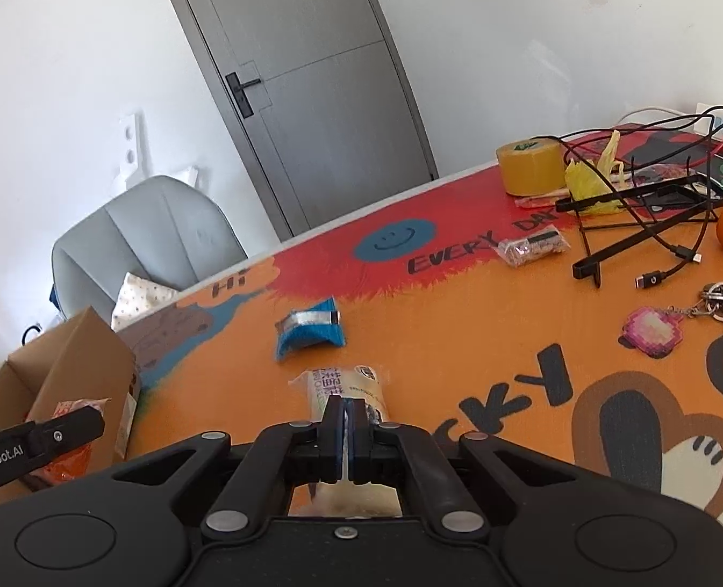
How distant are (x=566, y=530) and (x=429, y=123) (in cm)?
192.6

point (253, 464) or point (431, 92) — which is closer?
point (253, 464)

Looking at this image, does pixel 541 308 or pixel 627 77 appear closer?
pixel 541 308

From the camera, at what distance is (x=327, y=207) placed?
1.976 meters

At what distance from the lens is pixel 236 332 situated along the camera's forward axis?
393 millimetres

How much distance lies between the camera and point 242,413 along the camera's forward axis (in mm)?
285

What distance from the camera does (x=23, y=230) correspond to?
1596 mm

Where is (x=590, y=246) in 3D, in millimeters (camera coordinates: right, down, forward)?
(198, -42, 306)

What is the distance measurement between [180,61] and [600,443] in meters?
1.980

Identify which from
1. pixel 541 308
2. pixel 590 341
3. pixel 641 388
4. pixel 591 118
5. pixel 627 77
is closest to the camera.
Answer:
pixel 641 388

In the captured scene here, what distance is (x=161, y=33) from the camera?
54.77 inches

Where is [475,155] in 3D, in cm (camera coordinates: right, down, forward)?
(44.3, -53.4, 144.4)

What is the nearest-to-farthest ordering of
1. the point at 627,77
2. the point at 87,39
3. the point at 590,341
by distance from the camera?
1. the point at 590,341
2. the point at 627,77
3. the point at 87,39

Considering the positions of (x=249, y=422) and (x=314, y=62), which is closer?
(x=249, y=422)

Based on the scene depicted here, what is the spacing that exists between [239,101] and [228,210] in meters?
0.538

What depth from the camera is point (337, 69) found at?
1668mm

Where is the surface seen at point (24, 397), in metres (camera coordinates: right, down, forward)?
(-0.375, 0.113, 0.319)

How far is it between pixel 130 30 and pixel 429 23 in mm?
1339

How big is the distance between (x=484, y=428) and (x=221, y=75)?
73.41 inches

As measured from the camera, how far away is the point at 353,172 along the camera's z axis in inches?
75.63

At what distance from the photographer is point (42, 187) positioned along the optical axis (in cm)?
153.6

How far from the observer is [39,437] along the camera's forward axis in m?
0.114
